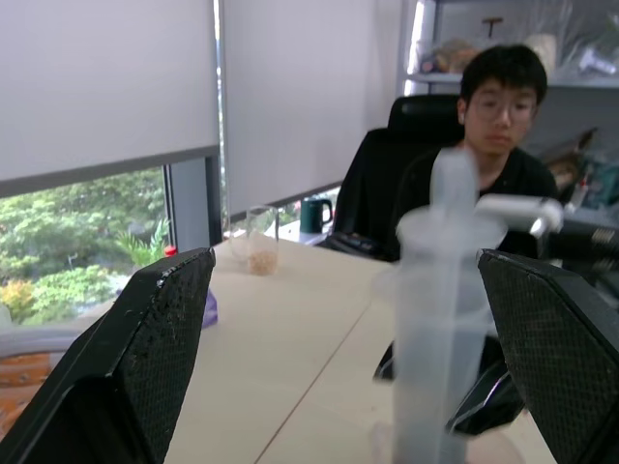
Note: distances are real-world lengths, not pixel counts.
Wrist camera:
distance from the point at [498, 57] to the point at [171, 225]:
1.050 m.
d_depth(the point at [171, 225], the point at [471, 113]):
0.410 m.
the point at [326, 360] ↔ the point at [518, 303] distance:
0.454 m.
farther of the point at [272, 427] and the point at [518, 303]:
The point at [272, 427].
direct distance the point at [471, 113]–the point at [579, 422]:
0.925 m.
